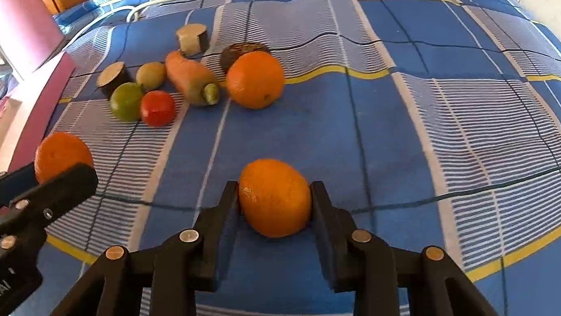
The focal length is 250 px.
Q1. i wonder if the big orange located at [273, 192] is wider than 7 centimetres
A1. no

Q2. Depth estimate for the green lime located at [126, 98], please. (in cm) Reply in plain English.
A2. Depth: 17.8 centimetres.

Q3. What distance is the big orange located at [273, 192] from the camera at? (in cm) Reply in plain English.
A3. Estimated at 10.3 centimetres.

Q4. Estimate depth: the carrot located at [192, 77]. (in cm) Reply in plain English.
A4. I'd say 17.9 centimetres.

